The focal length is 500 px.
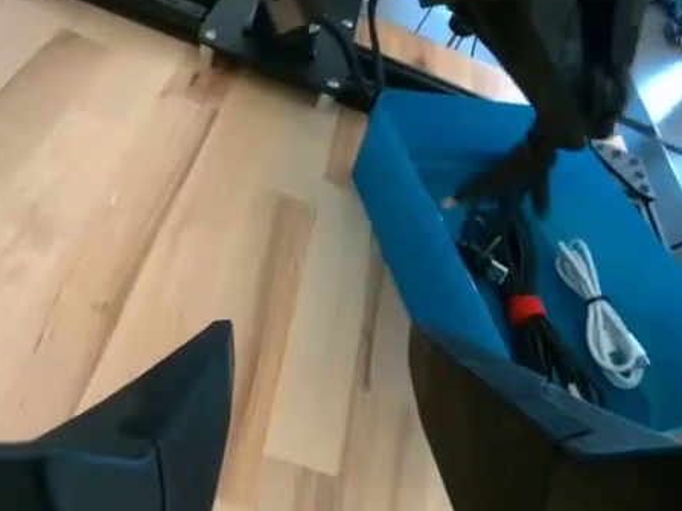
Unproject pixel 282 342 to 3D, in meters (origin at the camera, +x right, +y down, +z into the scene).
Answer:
(-0.035, 0.051, 0.284)

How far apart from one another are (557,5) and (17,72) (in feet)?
1.092

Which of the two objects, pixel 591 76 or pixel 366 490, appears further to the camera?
pixel 366 490

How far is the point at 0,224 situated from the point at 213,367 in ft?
0.803

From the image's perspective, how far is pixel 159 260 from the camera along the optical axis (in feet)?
0.921

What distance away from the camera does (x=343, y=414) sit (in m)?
0.274

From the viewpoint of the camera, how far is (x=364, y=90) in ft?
1.415

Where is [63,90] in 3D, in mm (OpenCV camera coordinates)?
(-195, -116, 324)

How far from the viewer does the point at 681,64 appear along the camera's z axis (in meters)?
3.435

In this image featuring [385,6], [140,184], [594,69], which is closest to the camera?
[594,69]

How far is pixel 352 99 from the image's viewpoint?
1.420ft

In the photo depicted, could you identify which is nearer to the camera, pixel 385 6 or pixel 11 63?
pixel 11 63

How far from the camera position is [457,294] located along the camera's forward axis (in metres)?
0.289

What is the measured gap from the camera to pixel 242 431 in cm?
24.7

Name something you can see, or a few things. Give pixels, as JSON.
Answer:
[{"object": "red band", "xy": [527, 307]}, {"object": "whitish coiled cable", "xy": [600, 326]}, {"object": "black cable", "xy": [486, 254]}]

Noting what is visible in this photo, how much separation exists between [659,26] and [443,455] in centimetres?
453.0

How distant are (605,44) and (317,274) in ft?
0.642

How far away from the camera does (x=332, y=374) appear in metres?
0.285
